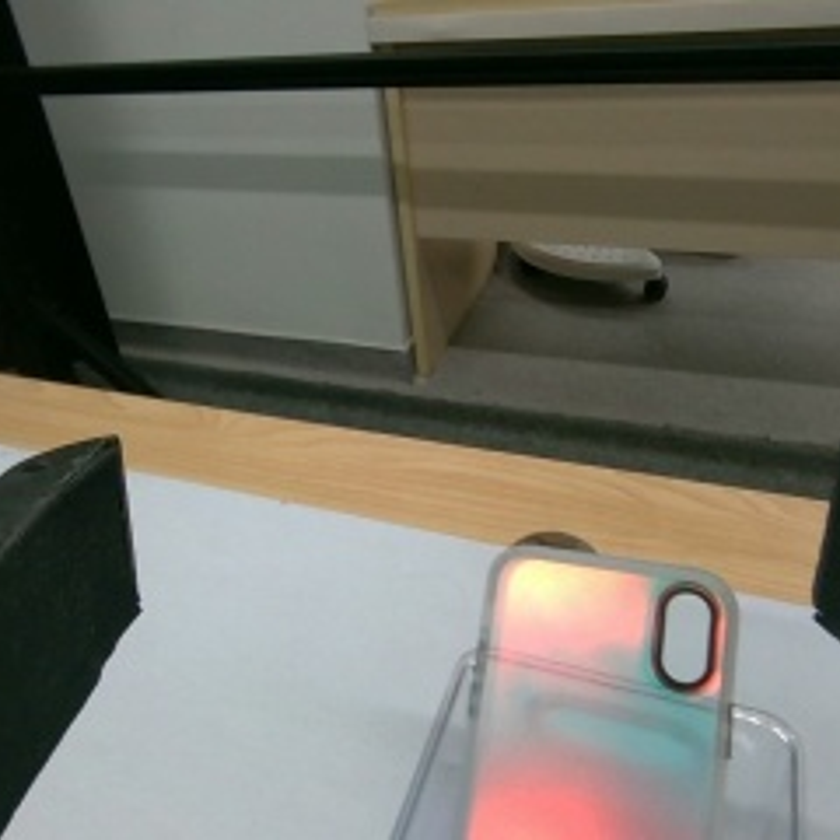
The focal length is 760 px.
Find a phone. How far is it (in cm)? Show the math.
Position in the image: (600, 705)
Opposite edges: (474, 691), (729, 705)
Span in the image = sqrt((729 - 474)^2 + (705 - 691)^2) = 255 px
Actual span: about 7.3 cm
Depth = focal length * actual span / span in the image = 760 * 7.3 / 255 = 21.8 cm
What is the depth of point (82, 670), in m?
0.083
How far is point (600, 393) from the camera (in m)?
1.568
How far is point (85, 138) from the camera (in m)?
1.571
